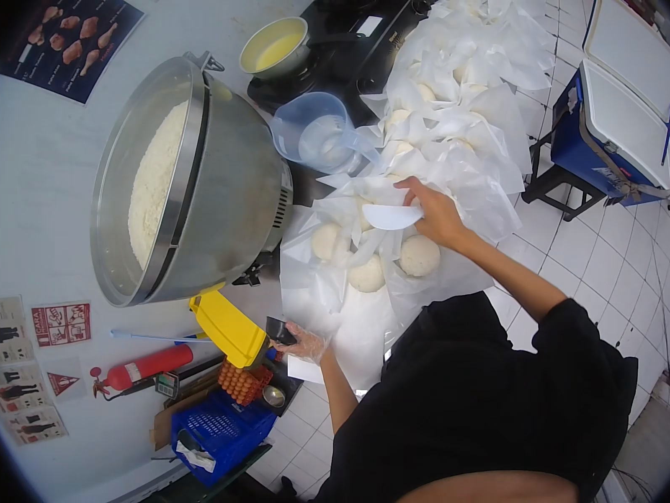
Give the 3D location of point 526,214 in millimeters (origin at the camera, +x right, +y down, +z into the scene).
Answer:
(1048, -205, 1111)

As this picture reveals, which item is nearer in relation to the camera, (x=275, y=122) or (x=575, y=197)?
(x=275, y=122)

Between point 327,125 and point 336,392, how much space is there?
1.866 ft

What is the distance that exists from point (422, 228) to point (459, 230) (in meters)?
0.066

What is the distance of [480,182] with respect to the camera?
448 millimetres

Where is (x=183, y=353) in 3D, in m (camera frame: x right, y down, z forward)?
(-0.864, 0.574, 1.190)

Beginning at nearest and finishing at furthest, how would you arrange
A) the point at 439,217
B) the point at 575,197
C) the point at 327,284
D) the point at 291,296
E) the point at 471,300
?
the point at 439,217, the point at 471,300, the point at 327,284, the point at 291,296, the point at 575,197

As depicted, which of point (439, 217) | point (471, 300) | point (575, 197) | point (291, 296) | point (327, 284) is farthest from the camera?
point (575, 197)

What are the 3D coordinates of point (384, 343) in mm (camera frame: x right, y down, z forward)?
(112, 210, 554)

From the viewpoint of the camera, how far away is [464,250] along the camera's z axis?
36.2 cm

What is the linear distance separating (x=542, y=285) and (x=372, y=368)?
412 millimetres

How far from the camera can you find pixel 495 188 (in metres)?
0.424

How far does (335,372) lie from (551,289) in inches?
17.57

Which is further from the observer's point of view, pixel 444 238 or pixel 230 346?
pixel 230 346

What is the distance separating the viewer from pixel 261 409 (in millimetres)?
1515

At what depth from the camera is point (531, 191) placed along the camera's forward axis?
1044mm

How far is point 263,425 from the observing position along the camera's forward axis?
1562 mm

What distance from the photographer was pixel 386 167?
490mm

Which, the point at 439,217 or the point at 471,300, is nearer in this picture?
the point at 439,217

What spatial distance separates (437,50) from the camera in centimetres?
42.9

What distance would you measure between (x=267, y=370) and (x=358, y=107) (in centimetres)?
156.0

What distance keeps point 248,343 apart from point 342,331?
0.605m

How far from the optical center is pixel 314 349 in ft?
1.787
